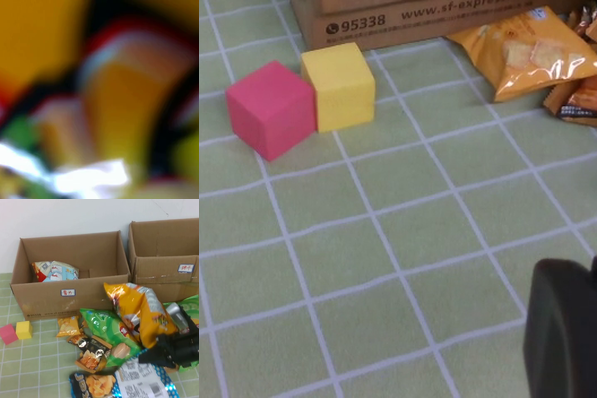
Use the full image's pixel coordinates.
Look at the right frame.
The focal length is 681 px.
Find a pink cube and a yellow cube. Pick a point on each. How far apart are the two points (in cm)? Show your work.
Pink cube: pixel (270, 110), depth ~ 38.6 cm
Yellow cube: pixel (339, 85), depth ~ 39.9 cm
Difference in the image plane ~ 4.2 cm
Depth difference = 39.9 - 38.6 = 1.3 cm
Total distance = sqrt(difference in the image plane**2 + depth difference**2) = sqrt(4.2**2 + 1.3**2) = 4.4 cm
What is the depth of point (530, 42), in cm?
43.5
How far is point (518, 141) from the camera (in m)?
0.41
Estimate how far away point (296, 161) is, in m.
0.41
